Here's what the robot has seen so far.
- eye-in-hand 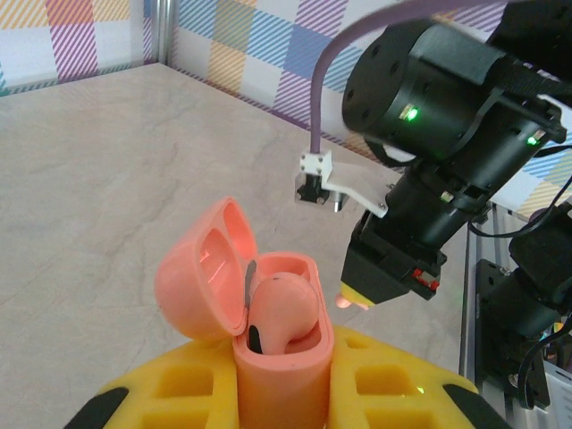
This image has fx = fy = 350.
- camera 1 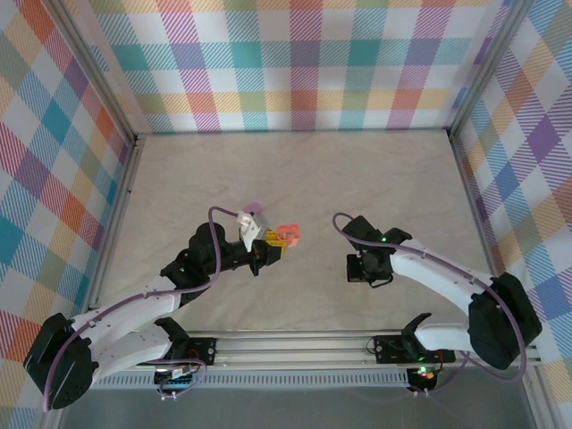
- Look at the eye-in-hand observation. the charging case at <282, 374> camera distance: 6.3 centimeters.
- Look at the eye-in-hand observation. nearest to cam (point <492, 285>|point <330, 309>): Point <330, 309>.
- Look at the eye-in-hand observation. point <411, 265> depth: 24.0 centimeters.
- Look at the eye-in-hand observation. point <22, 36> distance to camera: 53.9 centimeters.
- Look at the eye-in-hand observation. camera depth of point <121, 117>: 56.1 centimeters.
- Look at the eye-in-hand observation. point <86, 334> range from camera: 28.7 centimeters.
